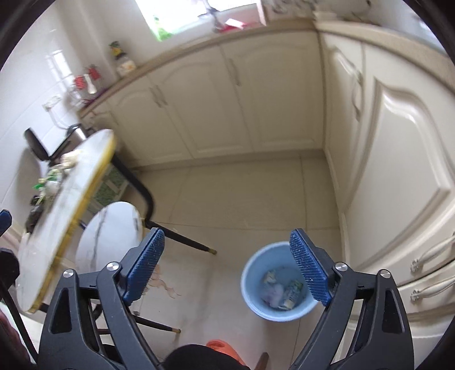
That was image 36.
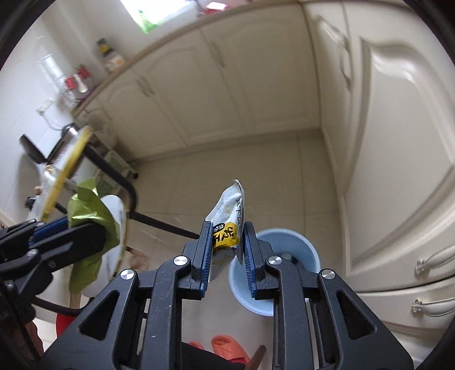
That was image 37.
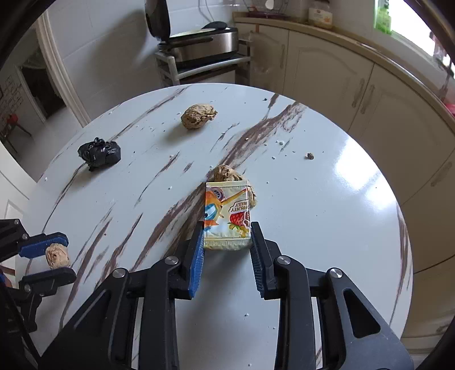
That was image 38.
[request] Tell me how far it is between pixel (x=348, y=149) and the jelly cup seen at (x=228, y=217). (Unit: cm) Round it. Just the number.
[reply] 16
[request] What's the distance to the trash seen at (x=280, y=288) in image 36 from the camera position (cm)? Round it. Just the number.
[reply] 54
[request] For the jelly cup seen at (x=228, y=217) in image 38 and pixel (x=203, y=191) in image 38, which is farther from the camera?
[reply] pixel (x=203, y=191) in image 38
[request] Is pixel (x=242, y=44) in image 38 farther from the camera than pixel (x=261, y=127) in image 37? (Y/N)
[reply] N
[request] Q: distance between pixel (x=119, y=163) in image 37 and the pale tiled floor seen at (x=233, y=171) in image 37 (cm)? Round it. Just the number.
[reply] 92
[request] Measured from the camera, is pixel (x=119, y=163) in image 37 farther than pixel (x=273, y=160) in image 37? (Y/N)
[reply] Y
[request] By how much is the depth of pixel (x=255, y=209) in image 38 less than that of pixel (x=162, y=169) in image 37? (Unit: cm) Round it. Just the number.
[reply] 112
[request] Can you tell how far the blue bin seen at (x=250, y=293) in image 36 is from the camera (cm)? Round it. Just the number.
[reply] 46
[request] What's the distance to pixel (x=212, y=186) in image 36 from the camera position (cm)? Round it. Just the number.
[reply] 109
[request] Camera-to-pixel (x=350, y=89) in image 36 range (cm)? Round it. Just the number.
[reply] 36
